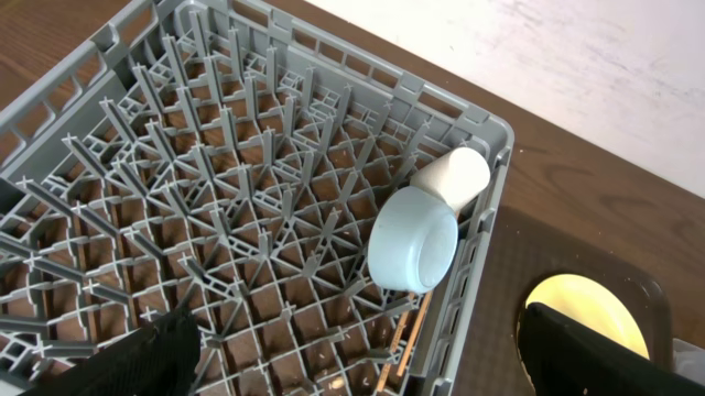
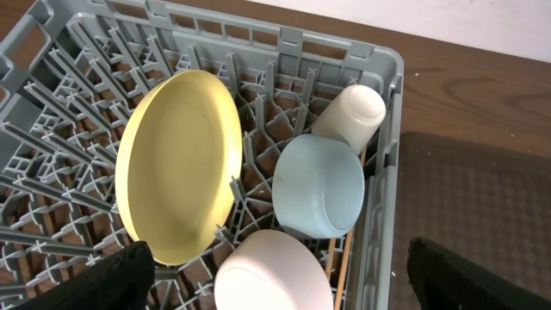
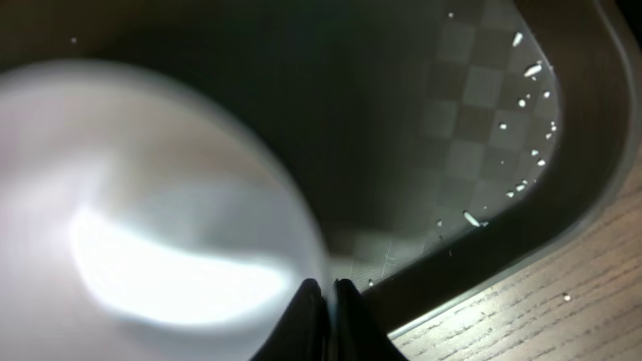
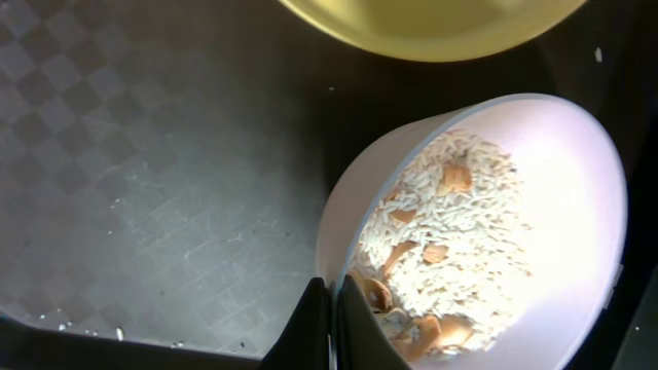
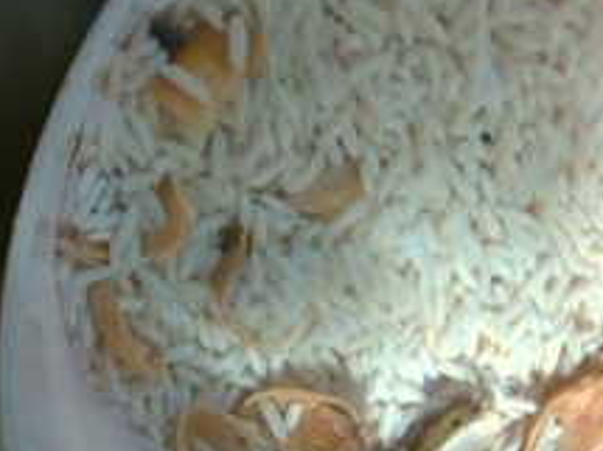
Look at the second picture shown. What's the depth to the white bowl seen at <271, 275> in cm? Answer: around 23.2 centimeters
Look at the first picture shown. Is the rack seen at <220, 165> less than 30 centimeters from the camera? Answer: nope
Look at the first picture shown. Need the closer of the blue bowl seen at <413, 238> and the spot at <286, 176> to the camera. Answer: the blue bowl seen at <413, 238>
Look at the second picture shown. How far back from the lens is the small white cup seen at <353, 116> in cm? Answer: around 31.6 centimeters
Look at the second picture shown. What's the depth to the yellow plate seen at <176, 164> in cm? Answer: around 27.6 centimeters
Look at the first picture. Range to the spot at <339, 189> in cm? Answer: around 48.0 centimeters
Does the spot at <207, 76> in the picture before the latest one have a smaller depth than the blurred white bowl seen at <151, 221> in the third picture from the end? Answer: nope
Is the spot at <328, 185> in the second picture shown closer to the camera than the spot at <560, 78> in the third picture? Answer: nope
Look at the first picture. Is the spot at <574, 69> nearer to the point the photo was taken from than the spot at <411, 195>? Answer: nope
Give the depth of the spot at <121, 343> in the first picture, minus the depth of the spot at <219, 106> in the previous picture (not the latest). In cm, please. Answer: -7.3 centimeters
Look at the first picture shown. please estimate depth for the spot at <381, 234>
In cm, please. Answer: around 35.8 centimeters
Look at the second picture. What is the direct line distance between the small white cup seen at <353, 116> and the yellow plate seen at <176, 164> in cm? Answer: around 19.6 centimeters
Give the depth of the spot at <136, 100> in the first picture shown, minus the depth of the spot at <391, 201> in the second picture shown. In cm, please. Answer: 18.0 centimeters
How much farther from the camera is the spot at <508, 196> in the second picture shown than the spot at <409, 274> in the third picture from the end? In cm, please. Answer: 26.8 centimeters
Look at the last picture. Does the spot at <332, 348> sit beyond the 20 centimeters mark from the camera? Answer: nope
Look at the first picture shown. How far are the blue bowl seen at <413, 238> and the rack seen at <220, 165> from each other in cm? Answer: around 26.8 centimeters
